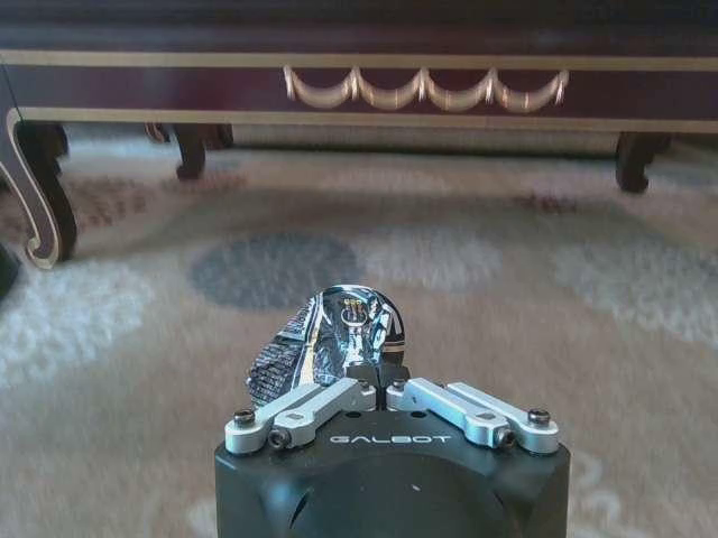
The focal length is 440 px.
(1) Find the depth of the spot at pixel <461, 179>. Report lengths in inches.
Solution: Approx. 61.7 in
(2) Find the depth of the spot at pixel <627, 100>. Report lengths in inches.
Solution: Approx. 27.2 in
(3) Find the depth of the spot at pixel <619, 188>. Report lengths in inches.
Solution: Approx. 58.0 in
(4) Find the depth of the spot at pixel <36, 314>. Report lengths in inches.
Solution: Approx. 29.9 in
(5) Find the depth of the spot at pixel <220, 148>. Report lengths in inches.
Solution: Approx. 76.3 in
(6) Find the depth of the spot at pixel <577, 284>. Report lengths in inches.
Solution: Approx. 34.2 in
